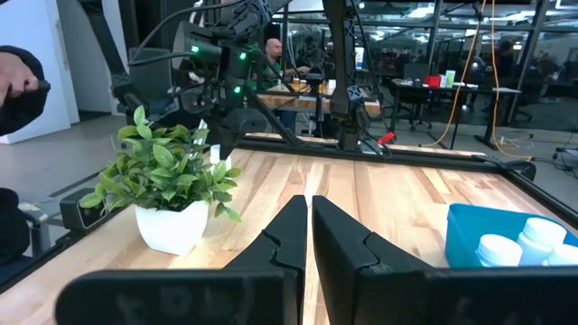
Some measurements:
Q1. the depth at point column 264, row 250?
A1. 2.6 inches

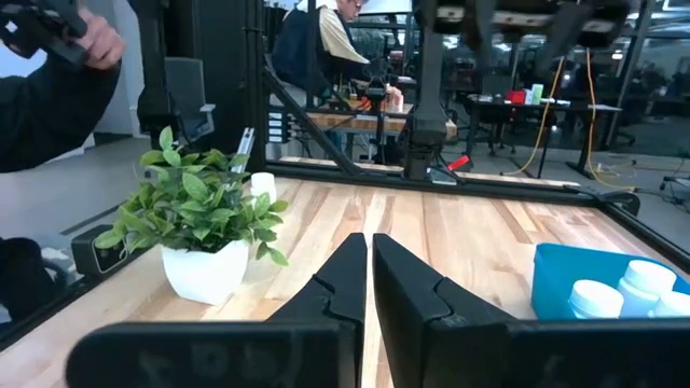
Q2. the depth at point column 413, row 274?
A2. 3.0 inches

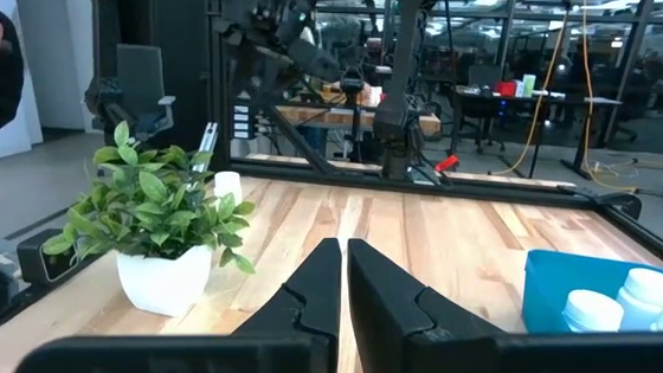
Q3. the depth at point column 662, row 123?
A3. 147.3 inches

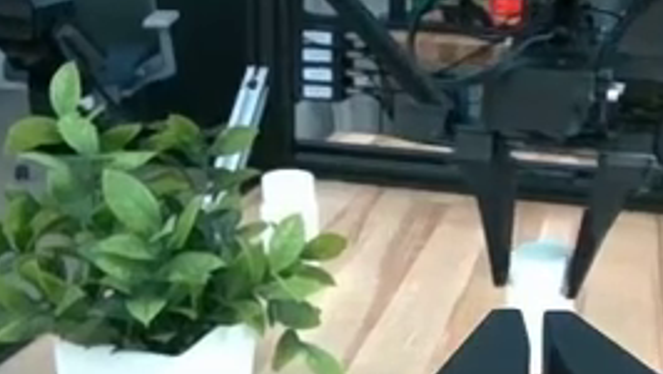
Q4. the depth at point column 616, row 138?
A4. 16.3 inches

